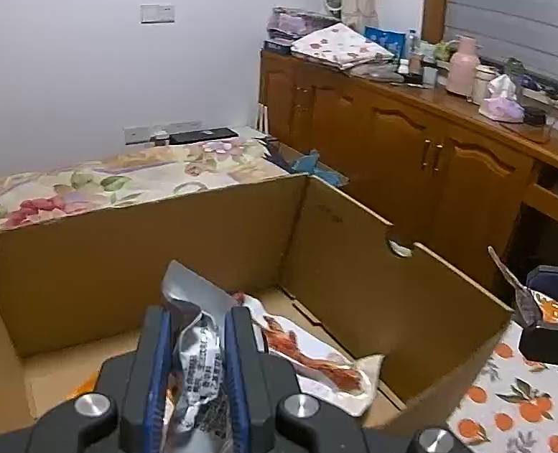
From the viewpoint of this photo, point <444, 247> is 1.58m away.
Depth-wise, of the open cardboard box @ <133, 246> and the wooden cabinet @ <421, 153>, the nearer is the open cardboard box.
Straight-line distance, the wooden cabinet @ <421, 153> to the silver snack pouch @ <197, 361>: 1.58m.
Ranking point <17, 133> and the snack packet @ <319, 361> by depth, the farther comes out as point <17, 133>.
